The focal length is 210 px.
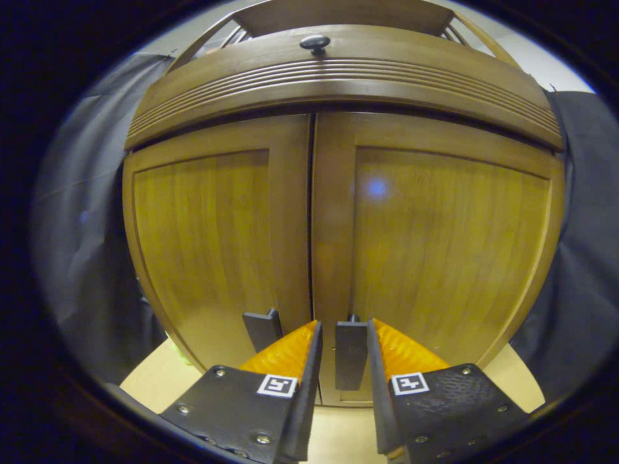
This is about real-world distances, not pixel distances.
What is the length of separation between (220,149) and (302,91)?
7.2 centimetres

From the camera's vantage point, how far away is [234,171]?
5.36 inches

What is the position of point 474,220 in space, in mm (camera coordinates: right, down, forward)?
(110, -10, 108)

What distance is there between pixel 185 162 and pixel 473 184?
0.714 feet

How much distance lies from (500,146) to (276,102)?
15.6 centimetres

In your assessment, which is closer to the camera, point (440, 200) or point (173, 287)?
point (440, 200)

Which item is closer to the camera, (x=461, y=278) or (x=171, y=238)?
(x=461, y=278)

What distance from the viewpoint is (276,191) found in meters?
0.131

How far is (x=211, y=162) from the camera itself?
138 mm

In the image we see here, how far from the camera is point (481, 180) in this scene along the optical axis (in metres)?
0.099

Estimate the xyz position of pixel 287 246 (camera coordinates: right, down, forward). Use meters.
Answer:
(-0.015, 0.011, 0.141)

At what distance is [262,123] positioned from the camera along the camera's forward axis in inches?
4.73

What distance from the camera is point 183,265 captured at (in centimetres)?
17.7

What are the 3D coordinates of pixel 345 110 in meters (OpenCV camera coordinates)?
(0.019, -0.086, 0.107)

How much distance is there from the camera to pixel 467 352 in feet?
0.471

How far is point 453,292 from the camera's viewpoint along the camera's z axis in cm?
12.6

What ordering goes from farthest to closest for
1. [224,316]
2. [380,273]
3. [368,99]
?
[224,316]
[380,273]
[368,99]

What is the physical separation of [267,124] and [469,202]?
0.478 feet

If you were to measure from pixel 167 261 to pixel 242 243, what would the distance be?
0.353 ft

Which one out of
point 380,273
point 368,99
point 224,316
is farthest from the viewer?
point 224,316

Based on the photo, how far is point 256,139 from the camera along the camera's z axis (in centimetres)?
12.4

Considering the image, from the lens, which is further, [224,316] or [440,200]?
[224,316]

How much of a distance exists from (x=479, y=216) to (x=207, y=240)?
20.8 cm
